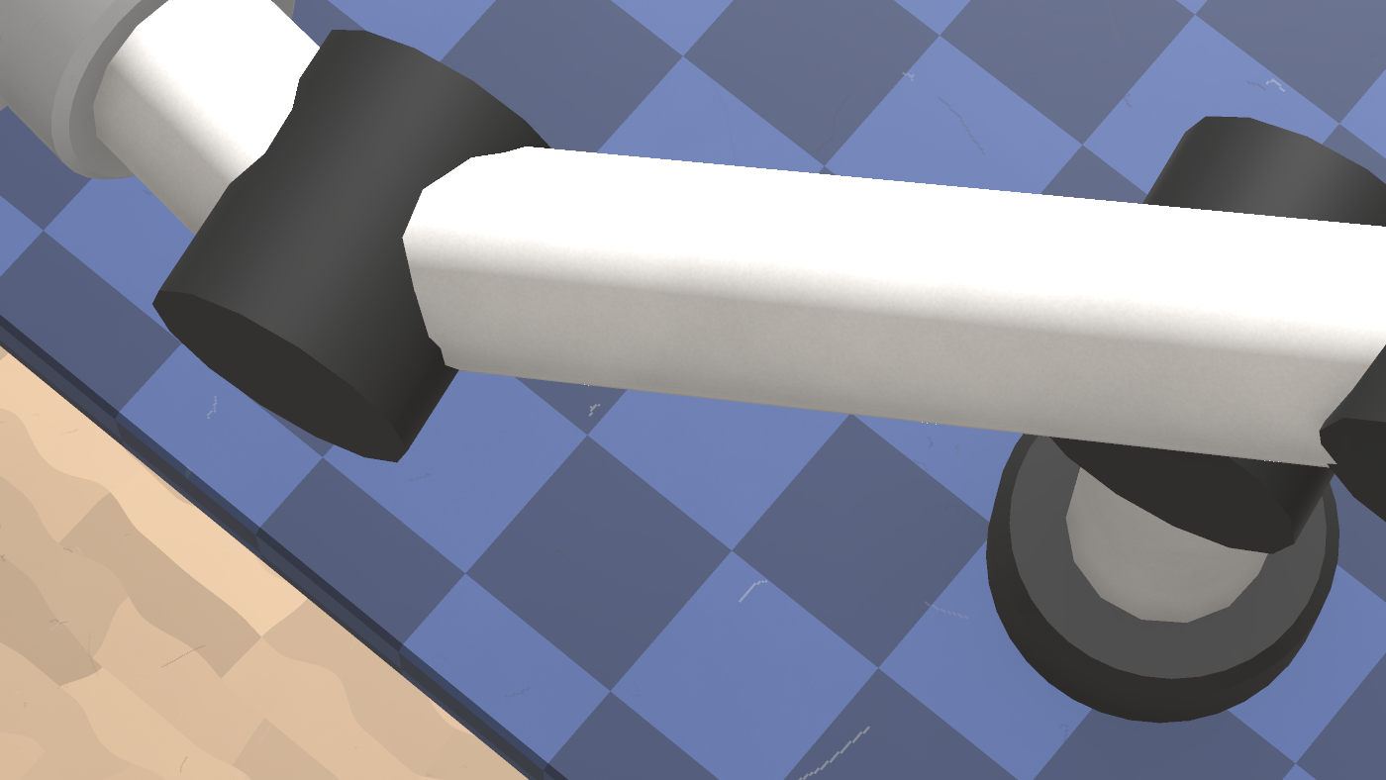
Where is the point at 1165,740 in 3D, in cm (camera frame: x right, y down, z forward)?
(12.6, 9.3, 127.6)

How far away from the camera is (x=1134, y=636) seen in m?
1.25

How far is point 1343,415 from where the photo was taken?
39.74 inches

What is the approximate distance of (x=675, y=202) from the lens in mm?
1075

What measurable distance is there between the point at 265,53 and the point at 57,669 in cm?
106.8

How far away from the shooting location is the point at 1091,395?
1.04 metres

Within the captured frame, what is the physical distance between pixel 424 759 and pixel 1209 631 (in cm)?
93.6

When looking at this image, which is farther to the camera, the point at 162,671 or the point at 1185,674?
the point at 162,671

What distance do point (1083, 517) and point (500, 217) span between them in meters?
0.21

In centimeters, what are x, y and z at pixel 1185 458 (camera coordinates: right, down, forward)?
(11.1, 1.6, 108.5)

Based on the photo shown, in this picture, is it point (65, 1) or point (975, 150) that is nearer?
point (65, 1)

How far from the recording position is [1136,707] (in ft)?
4.13

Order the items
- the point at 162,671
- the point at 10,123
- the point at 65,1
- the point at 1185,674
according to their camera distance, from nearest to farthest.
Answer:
1. the point at 65,1
2. the point at 1185,674
3. the point at 10,123
4. the point at 162,671

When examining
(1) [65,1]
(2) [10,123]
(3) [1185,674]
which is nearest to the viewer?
(1) [65,1]

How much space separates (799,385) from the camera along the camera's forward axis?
106.9cm

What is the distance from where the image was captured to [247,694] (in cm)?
215.2

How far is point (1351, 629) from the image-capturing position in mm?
1286

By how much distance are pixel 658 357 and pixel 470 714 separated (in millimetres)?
231

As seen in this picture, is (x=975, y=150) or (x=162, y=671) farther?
(x=162, y=671)

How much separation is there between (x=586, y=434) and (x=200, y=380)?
106mm

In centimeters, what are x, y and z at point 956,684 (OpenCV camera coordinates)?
(7.0, 7.8, 128.0)

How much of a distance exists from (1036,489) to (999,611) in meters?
0.04

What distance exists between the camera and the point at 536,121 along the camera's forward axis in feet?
4.36
